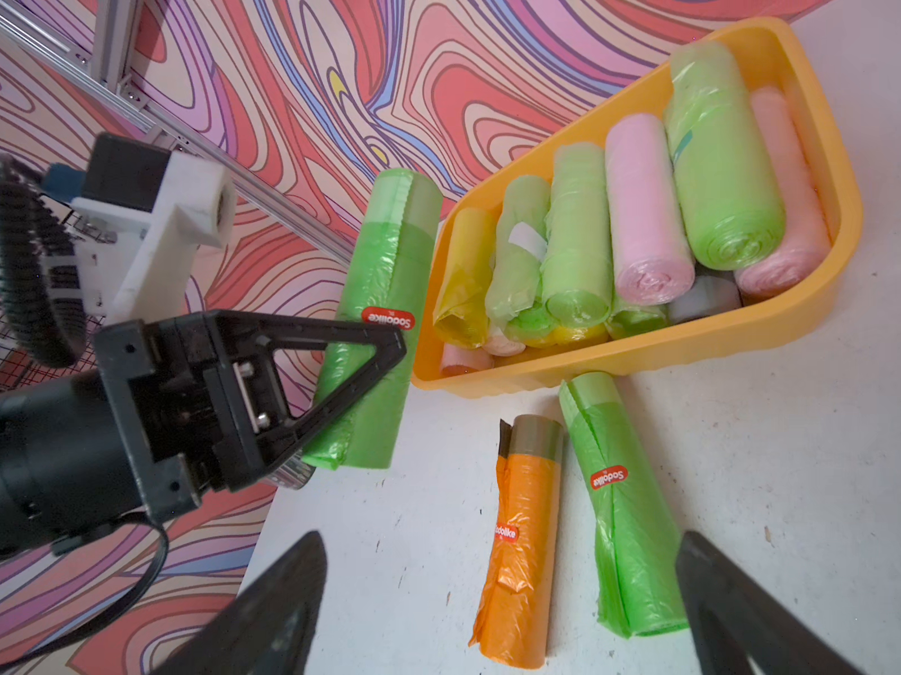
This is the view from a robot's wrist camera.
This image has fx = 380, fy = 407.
Prompt: Scanning the camera image from right to left, does the pale green roll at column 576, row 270 show up earlier than the gripper?
Response: Yes

Prompt: Would a small leftward step of the gripper, as seen by the wrist camera, shrink its side-to-side gap to the pale green roll?
Response: No

